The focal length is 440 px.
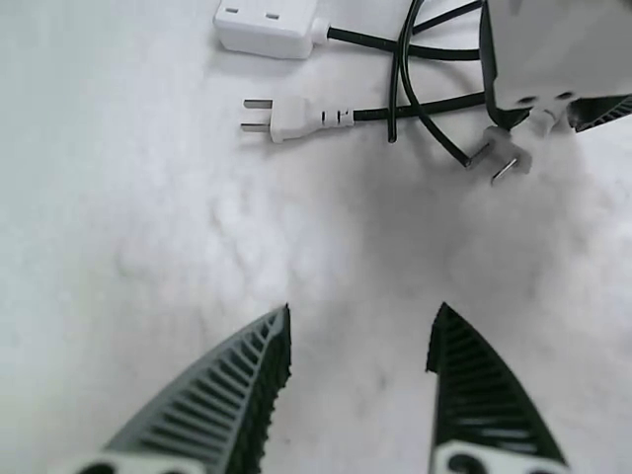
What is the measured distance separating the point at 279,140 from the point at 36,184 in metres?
0.137

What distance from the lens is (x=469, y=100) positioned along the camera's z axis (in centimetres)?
19.5

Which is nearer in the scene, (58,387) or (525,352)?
(525,352)

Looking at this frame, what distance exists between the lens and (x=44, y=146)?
0.809 ft

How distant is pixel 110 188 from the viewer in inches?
8.98

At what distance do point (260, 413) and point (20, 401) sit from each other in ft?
0.549

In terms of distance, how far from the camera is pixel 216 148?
8.71 inches

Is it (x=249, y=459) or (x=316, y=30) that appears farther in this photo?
(x=316, y=30)

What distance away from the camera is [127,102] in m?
0.244

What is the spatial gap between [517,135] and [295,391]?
140mm

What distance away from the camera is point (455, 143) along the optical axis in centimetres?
19.4

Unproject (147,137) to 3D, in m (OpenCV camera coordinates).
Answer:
(-0.088, -0.052, 0.233)

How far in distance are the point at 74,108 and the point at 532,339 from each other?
0.256 meters

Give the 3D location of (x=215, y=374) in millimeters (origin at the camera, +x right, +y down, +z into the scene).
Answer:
(-22, 30, 96)

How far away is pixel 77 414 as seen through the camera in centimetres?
19.4

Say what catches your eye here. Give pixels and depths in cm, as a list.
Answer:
- white two-prong plug (287, 118): 20.6 cm
- white outlet socket (266, 24): 21.3 cm

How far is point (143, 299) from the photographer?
0.669ft

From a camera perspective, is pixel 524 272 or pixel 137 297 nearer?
pixel 524 272
